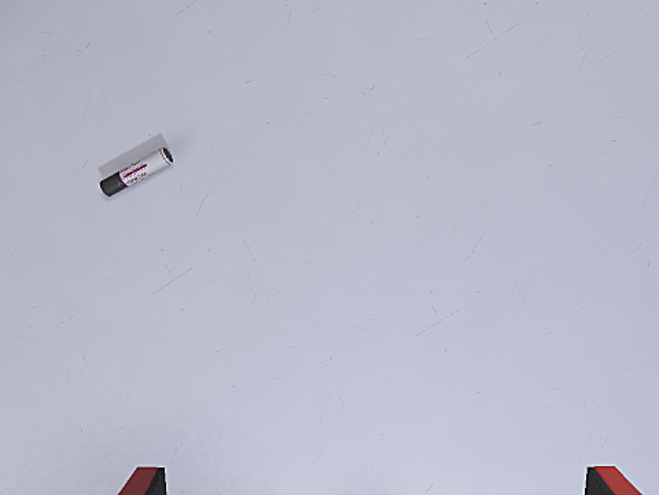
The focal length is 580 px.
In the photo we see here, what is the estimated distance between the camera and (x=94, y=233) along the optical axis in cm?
35.4

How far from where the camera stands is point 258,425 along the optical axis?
37.4cm

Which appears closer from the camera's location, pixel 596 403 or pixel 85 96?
pixel 85 96

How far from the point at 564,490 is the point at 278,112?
29.9cm

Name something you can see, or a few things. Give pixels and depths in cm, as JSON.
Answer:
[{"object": "battery", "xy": [136, 172], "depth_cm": 33.5}]

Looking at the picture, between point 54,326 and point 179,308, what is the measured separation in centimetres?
8.2

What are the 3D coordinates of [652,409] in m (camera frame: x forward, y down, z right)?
(0.360, 0.100, 0.201)

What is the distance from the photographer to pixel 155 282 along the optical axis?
0.358 m

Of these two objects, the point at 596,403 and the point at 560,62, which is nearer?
the point at 560,62

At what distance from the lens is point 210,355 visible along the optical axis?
36.6 cm

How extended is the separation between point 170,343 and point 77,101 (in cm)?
15.6

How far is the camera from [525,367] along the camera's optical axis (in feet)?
1.177

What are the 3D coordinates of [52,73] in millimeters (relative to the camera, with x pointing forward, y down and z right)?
(337, -101, -162)

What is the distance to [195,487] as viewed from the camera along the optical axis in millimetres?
384

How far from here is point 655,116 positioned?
0.327 meters

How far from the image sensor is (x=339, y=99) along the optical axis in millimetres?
333

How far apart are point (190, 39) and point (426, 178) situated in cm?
15.8
